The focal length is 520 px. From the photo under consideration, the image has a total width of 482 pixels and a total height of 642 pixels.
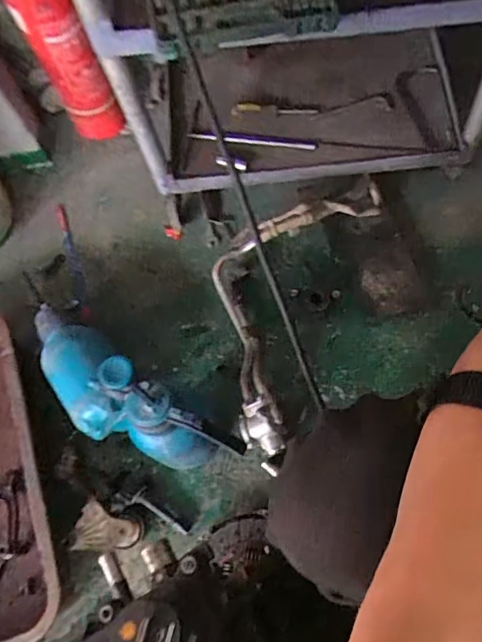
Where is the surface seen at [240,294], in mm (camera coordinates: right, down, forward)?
(9, -54, 1258)

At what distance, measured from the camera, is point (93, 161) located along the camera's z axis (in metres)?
1.483

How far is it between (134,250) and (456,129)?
2.743 ft

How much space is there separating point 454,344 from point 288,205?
548mm

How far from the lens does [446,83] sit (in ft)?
3.758

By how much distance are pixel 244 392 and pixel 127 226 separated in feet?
1.761

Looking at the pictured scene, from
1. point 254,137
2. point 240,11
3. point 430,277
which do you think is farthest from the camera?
point 254,137

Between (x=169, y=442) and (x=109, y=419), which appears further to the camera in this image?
(x=109, y=419)

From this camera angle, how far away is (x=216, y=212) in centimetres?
132.0

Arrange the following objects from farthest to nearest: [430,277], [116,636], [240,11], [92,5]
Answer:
[430,277], [240,11], [92,5], [116,636]

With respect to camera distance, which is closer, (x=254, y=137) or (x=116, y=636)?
(x=116, y=636)

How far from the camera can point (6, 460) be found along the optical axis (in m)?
1.105

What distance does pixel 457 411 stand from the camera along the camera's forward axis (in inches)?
9.43

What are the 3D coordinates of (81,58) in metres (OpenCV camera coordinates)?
(-0.317, -0.537, 1.242)

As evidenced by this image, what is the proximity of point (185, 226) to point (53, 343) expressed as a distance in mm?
418

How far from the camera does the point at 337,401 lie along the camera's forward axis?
1109 millimetres

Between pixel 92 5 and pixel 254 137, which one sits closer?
pixel 92 5

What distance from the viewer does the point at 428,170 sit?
131.3 centimetres

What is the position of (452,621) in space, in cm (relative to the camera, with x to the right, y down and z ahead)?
(8.7, 12.3, 19.0)

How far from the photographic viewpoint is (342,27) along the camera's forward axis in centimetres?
92.5

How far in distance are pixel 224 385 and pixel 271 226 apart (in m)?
0.367

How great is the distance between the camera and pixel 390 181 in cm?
128.2

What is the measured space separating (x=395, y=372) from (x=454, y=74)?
64.6cm
